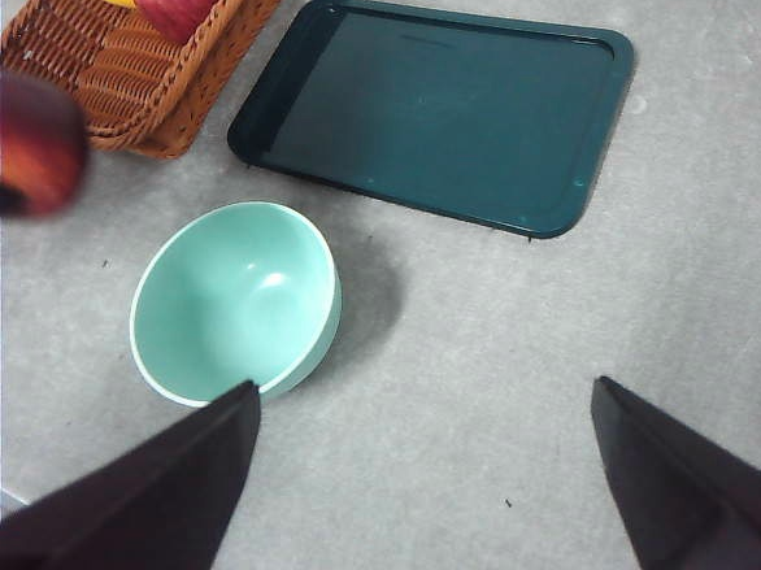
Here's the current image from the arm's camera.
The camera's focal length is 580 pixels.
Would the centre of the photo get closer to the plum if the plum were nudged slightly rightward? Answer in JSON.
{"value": "yes"}
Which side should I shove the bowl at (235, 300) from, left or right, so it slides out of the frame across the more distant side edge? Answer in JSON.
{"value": "left"}
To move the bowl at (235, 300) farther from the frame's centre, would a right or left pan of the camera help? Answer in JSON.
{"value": "right"}
